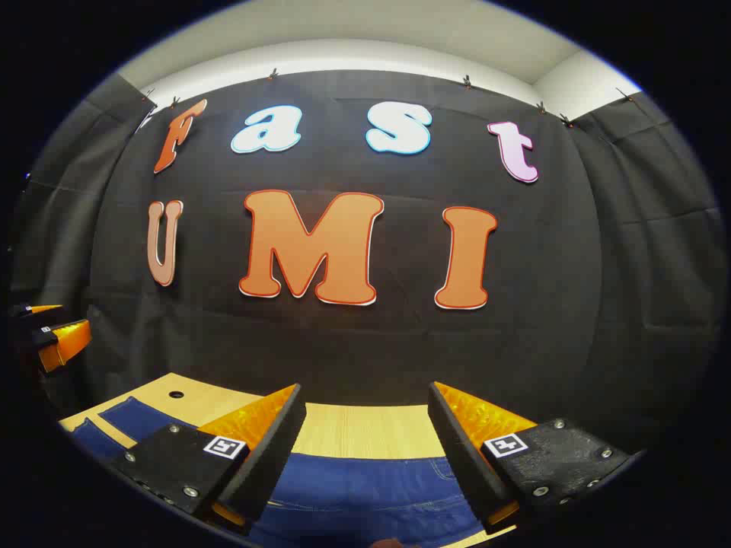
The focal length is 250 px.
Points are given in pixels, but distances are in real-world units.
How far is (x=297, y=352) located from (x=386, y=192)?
1.764 ft

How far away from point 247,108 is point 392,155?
20.50 inches

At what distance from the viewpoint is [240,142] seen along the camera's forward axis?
1.829ft

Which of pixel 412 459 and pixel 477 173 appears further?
pixel 477 173

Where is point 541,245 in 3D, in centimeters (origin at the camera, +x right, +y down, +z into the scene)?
(57.8, -11.0, 64.3)

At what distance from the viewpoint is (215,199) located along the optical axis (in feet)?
1.84

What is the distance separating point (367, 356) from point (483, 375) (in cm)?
40.8

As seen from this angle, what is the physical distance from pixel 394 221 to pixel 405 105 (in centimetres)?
45.7

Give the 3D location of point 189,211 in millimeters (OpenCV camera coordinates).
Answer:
(-514, -213, 555)

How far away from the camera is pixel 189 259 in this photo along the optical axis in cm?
56.7

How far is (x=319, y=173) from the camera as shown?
1.901 ft

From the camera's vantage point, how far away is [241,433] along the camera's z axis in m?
0.07

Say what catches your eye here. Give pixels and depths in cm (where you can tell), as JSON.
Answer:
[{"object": "table", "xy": [361, 430], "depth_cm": 51.4}, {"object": "legs", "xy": [132, 418]}]

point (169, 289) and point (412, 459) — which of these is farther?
point (169, 289)

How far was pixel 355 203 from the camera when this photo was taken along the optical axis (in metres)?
0.58

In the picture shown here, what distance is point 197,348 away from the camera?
601 millimetres

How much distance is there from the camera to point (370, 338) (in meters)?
0.62
